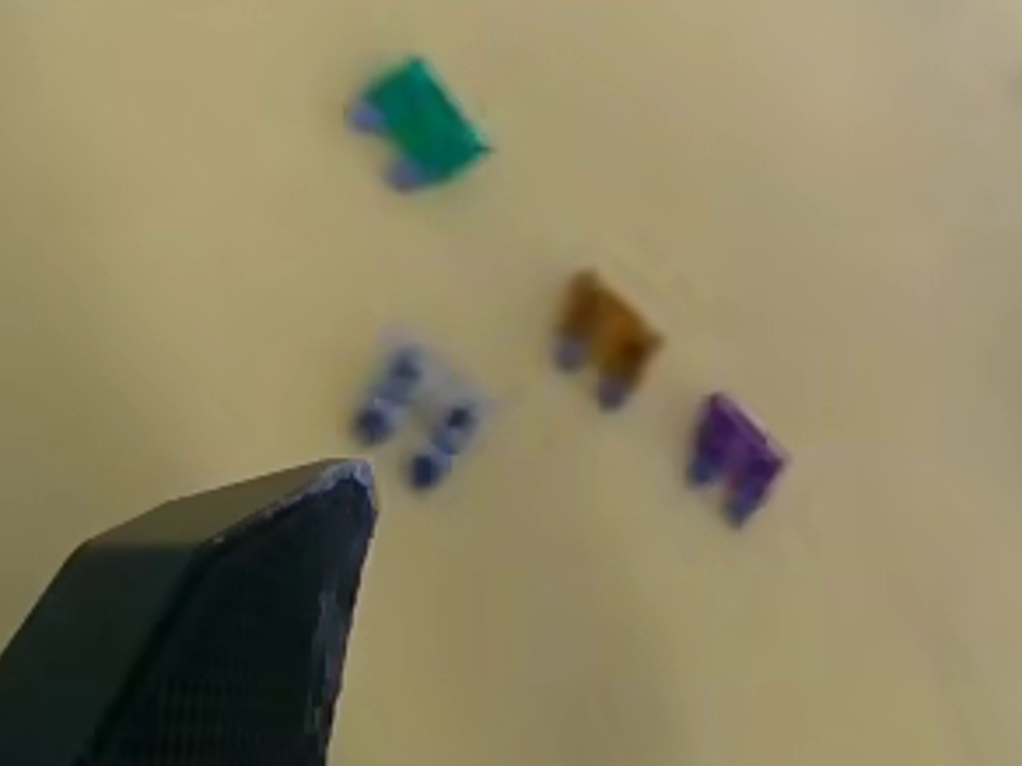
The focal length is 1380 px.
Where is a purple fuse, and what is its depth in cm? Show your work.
Pixel: (736, 452)
Edges: (698, 428), (768, 492)
Span in the image = √((768 − 698)² + (492 − 428)²) = 95 px
Real span ≈ 1.7 cm
Depth = focal length × real span ÷ span in the image = 1380 × 1.7 ÷ 95 = 24.7 cm
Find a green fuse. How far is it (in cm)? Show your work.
Pixel: (411, 110)
Edges: (377, 81), (449, 175)
Span in the image = √((449 − 377)² + (175 − 81)²) = 118 px
Real span ≈ 1.8 cm
Depth = focal length × real span ÷ span in the image = 1380 × 1.8 ÷ 118 = 21.1 cm
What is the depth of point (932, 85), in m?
0.366
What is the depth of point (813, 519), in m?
0.251
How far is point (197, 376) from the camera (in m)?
0.169
